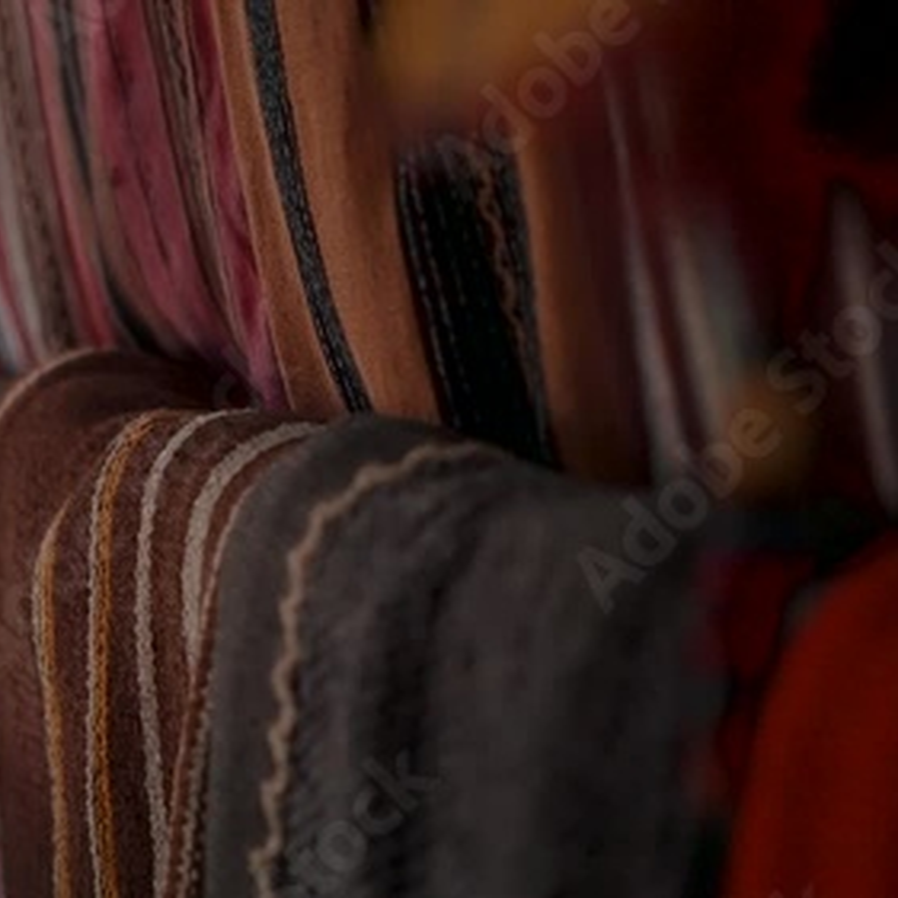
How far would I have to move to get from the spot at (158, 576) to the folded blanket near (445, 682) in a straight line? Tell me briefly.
That's roughly 0.26m.

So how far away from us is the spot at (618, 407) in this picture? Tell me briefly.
1.39m, roughly.

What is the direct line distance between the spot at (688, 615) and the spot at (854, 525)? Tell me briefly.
I get 0.11m.

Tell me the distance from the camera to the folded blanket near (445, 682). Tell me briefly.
I'd estimate 1.35m.

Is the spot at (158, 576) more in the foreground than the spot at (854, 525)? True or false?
false

